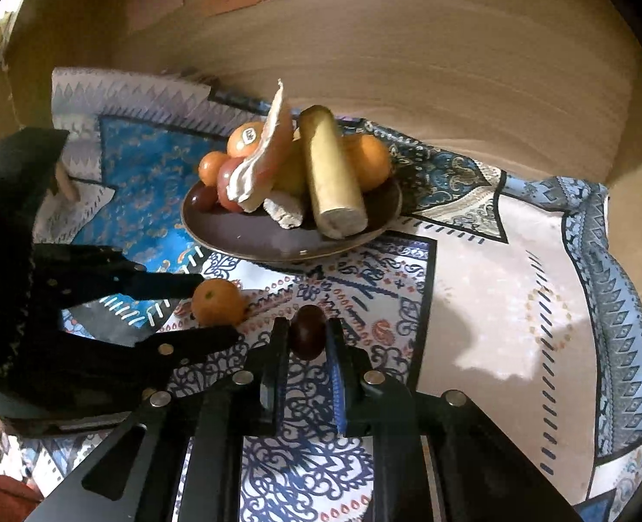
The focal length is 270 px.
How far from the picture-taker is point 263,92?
0.287 m

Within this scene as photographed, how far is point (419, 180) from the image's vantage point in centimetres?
27.0

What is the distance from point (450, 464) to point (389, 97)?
0.985ft

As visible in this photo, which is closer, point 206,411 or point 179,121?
point 206,411

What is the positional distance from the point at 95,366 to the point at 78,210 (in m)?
0.367

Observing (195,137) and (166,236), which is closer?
(166,236)

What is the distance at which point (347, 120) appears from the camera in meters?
0.273

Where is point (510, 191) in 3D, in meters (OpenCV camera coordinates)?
(0.194, -0.070, 0.216)

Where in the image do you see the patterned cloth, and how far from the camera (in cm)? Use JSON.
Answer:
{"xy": [506, 300], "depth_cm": 16.1}

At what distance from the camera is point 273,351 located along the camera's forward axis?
0.093 metres

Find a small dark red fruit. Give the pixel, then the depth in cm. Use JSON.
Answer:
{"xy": [307, 331], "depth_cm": 11.6}

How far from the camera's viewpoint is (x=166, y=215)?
244 mm

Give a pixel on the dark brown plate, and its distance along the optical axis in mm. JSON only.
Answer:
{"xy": [247, 239], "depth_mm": 196}

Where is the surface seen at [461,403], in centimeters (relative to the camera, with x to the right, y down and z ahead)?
(4.3, 4.2, 6.4)

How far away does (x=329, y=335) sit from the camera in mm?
110

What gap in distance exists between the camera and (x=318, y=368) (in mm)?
140

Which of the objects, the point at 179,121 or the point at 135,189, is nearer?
the point at 179,121

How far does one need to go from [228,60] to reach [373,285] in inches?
12.90

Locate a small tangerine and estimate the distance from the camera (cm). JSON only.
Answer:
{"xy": [217, 306], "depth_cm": 14.7}

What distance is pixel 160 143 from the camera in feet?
0.838

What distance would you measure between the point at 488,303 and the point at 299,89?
0.294 meters
